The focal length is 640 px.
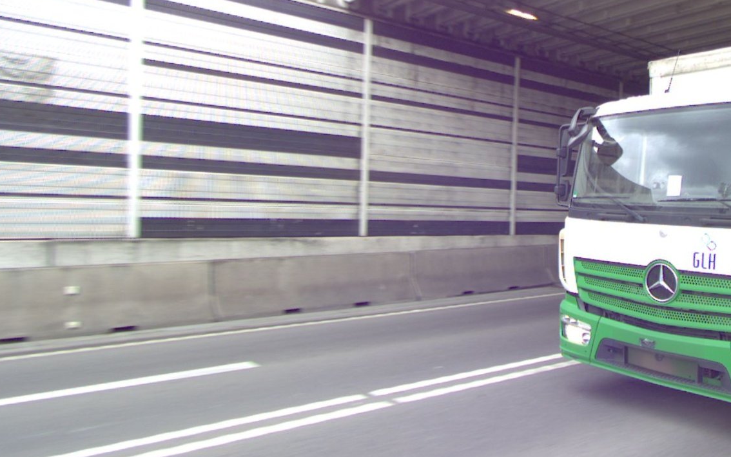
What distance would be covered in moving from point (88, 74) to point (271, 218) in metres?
3.46

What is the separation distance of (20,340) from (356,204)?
5.80 metres

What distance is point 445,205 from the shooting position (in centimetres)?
1338

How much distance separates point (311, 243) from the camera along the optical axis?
11.7 meters

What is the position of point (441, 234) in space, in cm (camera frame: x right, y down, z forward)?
(161, 14, 1331)

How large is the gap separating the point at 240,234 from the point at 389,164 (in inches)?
127

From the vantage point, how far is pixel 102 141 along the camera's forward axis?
993cm

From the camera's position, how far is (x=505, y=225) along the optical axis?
14.3 m

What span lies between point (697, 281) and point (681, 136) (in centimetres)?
224

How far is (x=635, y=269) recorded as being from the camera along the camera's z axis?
4885 mm

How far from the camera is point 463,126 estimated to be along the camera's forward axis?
533 inches

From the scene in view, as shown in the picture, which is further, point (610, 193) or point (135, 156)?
point (135, 156)

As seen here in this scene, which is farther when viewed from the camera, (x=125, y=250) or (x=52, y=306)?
(x=125, y=250)

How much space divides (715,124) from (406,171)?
24.6 ft

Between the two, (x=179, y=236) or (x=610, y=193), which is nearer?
(x=610, y=193)

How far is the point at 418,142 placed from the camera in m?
12.9

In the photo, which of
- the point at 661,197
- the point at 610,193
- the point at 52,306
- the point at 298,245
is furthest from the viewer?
the point at 298,245

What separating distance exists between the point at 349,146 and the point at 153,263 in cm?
392

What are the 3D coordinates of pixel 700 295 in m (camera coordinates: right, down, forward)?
(2.46, 0.48, 4.42)

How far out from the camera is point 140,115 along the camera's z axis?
401 inches

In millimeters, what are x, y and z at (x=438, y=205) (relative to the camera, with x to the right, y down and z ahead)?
(1542, -462, 13245)

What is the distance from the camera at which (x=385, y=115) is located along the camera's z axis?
12489 millimetres

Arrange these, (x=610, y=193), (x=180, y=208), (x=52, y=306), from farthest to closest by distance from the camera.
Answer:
(x=180, y=208) → (x=52, y=306) → (x=610, y=193)
